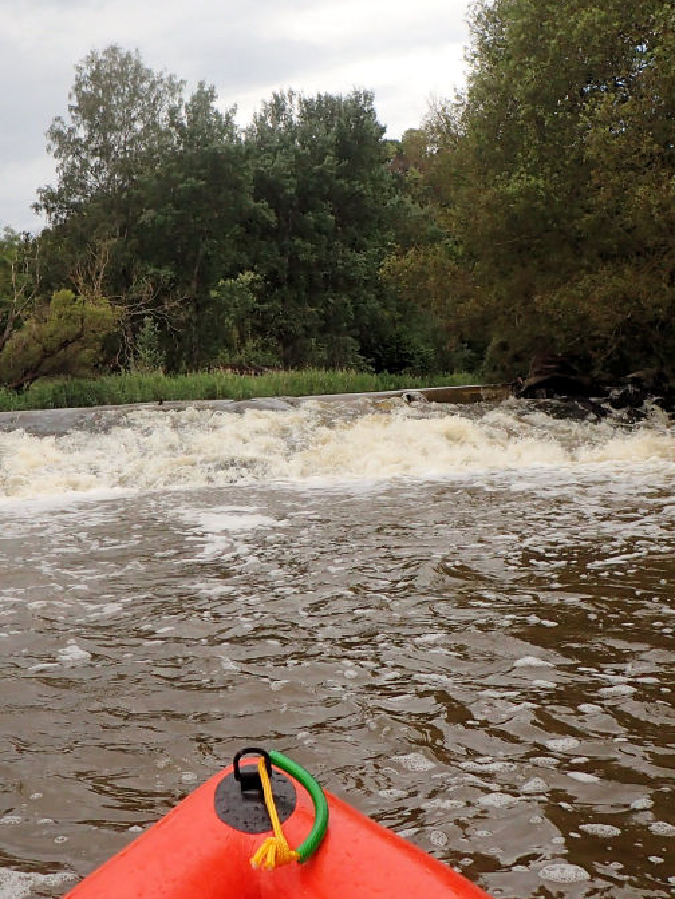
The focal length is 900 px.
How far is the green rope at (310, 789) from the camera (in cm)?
164.5
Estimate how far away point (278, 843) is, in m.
1.551
